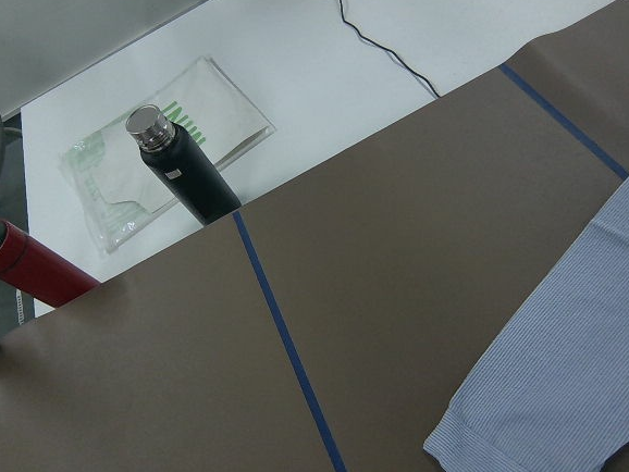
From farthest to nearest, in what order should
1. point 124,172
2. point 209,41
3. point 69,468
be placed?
point 209,41 > point 124,172 > point 69,468

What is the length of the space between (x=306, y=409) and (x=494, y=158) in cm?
35.6

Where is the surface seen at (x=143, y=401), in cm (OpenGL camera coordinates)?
(-19.4, -18.8, -57.2)

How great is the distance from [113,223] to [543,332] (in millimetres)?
692

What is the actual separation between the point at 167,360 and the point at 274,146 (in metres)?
0.414

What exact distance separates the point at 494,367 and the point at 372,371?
0.383ft

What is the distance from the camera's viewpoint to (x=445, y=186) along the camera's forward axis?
59.6 centimetres

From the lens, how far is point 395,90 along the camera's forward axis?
0.841 metres

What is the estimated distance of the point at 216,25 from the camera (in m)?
1.084

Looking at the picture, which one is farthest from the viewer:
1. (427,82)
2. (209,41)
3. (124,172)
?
(209,41)

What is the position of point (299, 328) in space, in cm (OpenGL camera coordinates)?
(-1.6, -10.3, -56.0)

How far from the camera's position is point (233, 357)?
566 mm

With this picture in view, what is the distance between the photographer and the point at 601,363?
457 mm

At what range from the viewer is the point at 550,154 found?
57.7 centimetres

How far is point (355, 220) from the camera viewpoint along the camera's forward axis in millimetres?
610

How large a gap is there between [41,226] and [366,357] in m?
0.700

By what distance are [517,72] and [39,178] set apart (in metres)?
0.883

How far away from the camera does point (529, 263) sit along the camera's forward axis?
52.1 cm

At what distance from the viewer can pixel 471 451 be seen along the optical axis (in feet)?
1.467

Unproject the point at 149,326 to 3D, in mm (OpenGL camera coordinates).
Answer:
(-202, -111, -620)

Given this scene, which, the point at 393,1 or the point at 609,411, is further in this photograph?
the point at 393,1

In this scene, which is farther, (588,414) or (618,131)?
(618,131)

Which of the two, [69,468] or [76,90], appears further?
[76,90]
